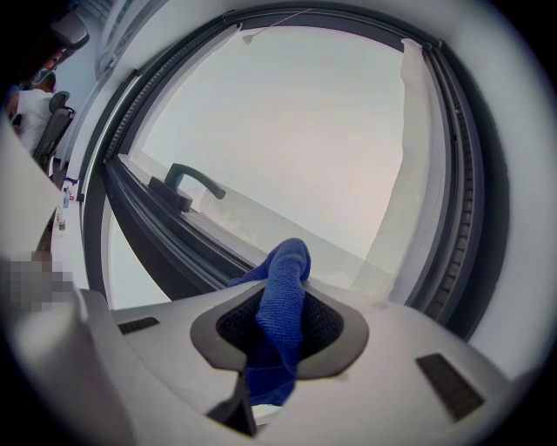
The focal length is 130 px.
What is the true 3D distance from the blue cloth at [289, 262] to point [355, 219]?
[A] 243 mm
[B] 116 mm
[B]
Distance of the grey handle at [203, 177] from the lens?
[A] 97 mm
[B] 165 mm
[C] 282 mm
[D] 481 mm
[B]
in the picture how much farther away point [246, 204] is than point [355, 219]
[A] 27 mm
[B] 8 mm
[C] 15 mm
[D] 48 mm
[A]
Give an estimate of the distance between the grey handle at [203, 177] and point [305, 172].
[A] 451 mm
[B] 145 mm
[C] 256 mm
[B]
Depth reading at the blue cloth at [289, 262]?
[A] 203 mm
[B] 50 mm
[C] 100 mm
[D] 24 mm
[C]
